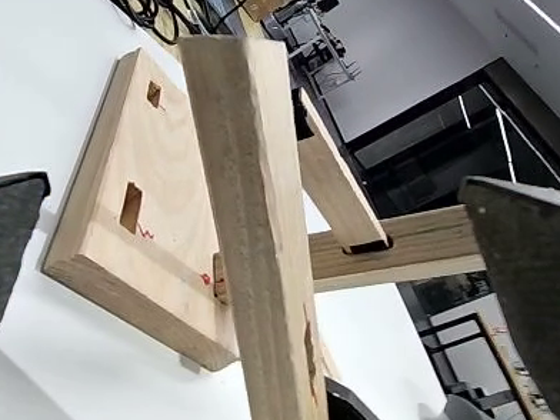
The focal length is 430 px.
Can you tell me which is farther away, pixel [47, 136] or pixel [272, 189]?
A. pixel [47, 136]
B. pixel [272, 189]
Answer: A.
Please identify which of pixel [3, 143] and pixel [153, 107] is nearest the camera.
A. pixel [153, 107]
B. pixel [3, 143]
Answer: B.
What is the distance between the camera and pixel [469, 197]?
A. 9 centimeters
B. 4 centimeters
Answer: A.
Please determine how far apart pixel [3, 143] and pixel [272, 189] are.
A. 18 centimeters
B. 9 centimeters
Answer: A.
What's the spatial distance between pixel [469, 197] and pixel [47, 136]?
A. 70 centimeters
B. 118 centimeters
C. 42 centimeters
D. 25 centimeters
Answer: D.
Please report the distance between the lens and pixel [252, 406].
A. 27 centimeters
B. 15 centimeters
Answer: B.
